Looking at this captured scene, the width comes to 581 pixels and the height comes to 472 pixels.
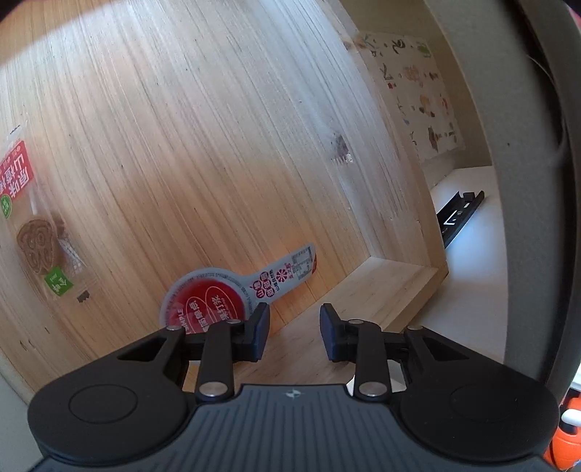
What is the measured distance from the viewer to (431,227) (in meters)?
0.140

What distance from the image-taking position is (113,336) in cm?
11.7

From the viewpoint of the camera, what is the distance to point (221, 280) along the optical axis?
142mm

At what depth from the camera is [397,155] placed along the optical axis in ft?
0.425

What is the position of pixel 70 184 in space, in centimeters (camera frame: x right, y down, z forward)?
(-11.3, -3.1, 10.0)

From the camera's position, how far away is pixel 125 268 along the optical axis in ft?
0.391

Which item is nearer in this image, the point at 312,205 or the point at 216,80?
the point at 216,80

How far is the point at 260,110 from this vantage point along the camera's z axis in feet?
0.464

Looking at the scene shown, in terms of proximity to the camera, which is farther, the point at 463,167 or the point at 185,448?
the point at 463,167

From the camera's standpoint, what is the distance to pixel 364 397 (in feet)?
0.174

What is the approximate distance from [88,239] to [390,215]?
0.169m

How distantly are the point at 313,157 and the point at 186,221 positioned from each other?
0.278ft

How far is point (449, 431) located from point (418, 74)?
0.418 metres

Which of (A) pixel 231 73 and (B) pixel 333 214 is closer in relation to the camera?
(A) pixel 231 73

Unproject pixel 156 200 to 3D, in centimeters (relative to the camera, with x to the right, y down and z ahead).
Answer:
(-7.0, -2.3, 12.4)

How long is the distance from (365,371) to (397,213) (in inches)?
4.32

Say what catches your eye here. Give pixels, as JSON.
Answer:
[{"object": "sample pod", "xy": [210, 309]}, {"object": "snack packet", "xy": [32, 225]}]

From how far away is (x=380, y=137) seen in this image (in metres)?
0.130
